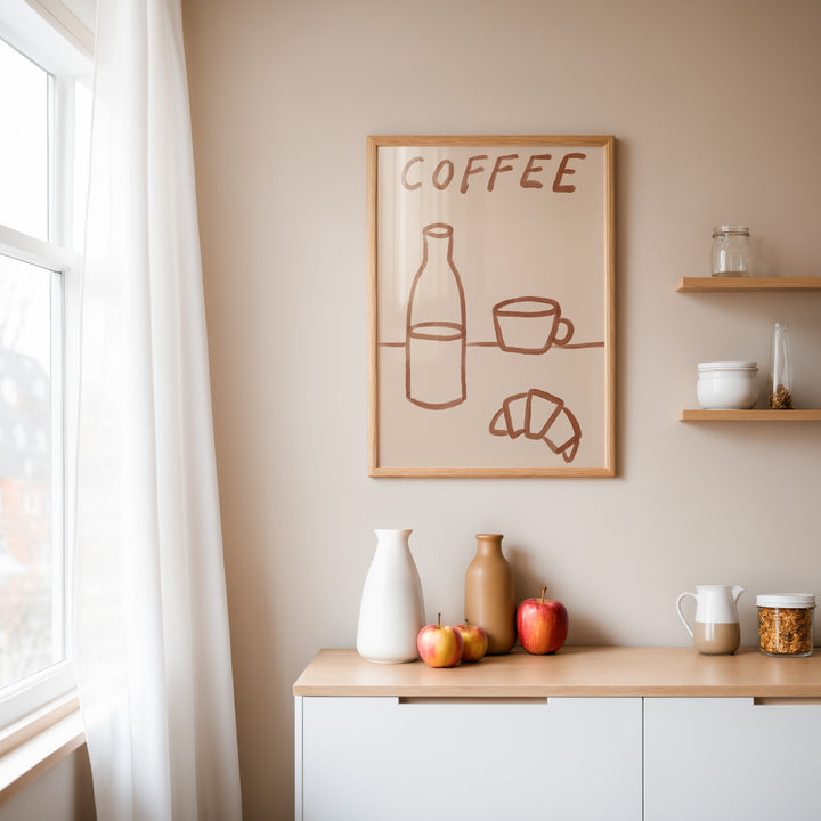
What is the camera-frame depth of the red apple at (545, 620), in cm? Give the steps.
Edges: (543, 586), (543, 655)
Actual span across the line of sight ≈ 16.4 cm
Span in pixels = 655 − 586 = 69 px
Focal length ≈ 810 px
Depth = focal length × actual span ÷ span in pixels = 810 × 16.4 ÷ 69 = 192.5 cm
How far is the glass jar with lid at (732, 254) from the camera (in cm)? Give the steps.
Edges: (730, 225), (730, 277)
Actual span across the line of sight ≈ 12.9 cm
Span in pixels = 277 − 225 = 52 px
Depth = focal length × actual span ÷ span in pixels = 810 × 12.9 ÷ 52 = 200.9 cm
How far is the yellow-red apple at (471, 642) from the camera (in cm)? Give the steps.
Edges: (466, 621), (466, 662)
Actual span across the line of sight ≈ 9.5 cm
Span in pixels = 662 − 621 = 41 px
Depth = focal length × actual span ÷ span in pixels = 810 × 9.5 ÷ 41 = 187.7 cm
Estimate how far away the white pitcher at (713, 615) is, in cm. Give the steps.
Edges: (709, 585), (709, 655)
Actual span across the line of sight ≈ 16.7 cm
Span in pixels = 655 − 585 = 70 px
Depth = focal length × actual span ÷ span in pixels = 810 × 16.7 ÷ 70 = 193.2 cm
